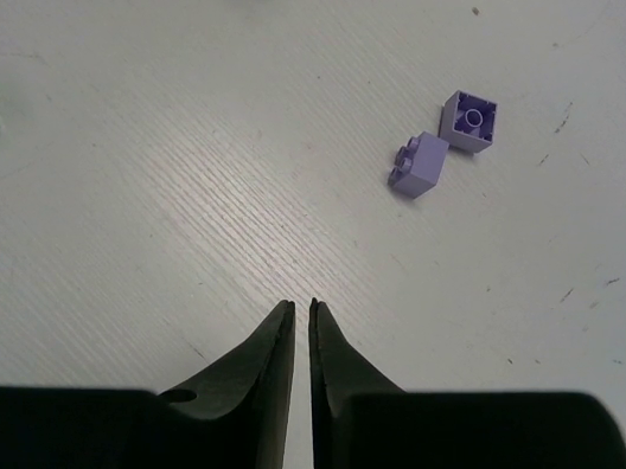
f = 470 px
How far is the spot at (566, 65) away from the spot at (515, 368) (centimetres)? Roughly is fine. 25 cm.
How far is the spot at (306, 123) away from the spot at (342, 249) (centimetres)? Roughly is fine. 9 cm.
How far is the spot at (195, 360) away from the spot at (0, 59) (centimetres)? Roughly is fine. 21 cm.
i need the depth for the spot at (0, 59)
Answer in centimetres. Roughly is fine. 28 cm.
